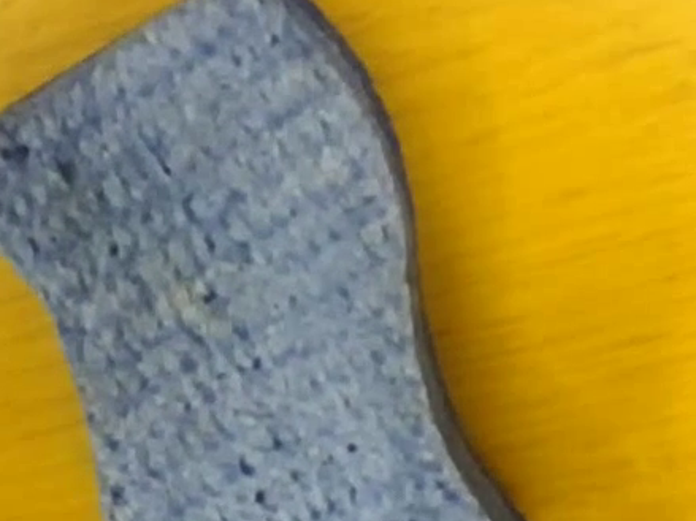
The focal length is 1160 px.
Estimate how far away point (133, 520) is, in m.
0.202
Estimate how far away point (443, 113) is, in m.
0.197
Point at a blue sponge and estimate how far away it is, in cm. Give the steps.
Position in the image: (183, 187)
Opposite edges: (91, 428), (414, 262)
Size in pixels = √((414 - 91)² + (428 - 262)²) = 363 px
Real size ≈ 6.1 cm
Depth = focal length × real size / size in pixels = 1160 × 6.1 / 363 = 19.5 cm
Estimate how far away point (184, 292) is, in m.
0.190
